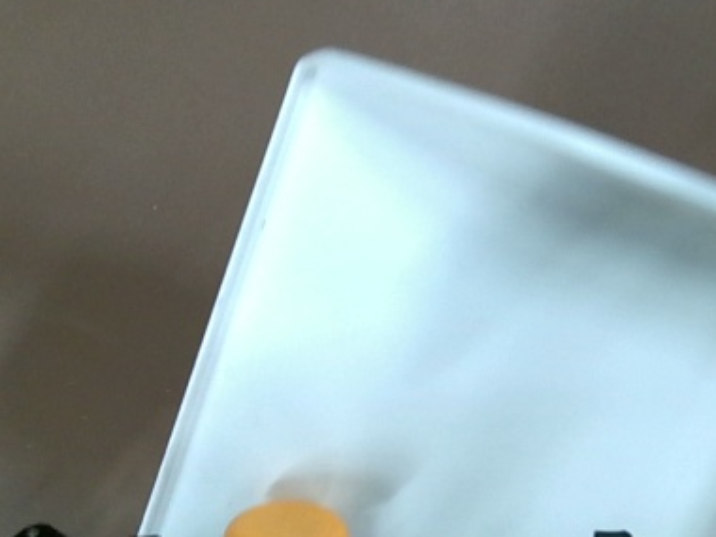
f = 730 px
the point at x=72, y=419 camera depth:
49cm
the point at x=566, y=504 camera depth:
25cm
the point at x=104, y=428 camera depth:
49cm
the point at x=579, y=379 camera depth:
24cm
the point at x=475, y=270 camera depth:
24cm
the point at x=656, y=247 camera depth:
22cm
